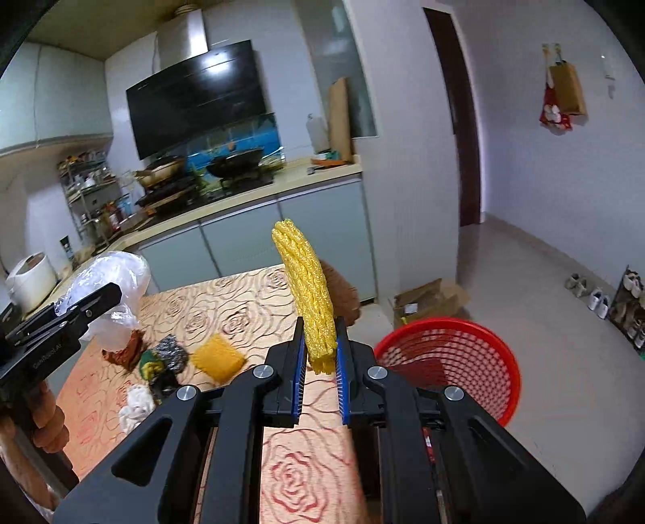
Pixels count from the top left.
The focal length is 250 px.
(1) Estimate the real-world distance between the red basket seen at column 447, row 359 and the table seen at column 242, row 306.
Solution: I'd say 15.0 inches.
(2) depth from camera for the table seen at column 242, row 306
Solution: The table seen at column 242, row 306 sits about 18.1 inches away.
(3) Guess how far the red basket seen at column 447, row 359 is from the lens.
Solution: The depth is 13.6 inches.
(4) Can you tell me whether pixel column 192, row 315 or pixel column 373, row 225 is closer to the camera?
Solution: Closer: pixel column 192, row 315
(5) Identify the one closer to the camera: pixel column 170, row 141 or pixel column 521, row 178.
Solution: The nearer one is pixel column 170, row 141.
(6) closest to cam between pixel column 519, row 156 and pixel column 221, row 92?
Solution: Pixel column 221, row 92 is the nearer one.
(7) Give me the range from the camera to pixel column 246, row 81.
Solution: Around 43.2 inches.
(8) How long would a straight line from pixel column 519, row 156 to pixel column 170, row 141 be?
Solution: The distance is about 96.6 inches.
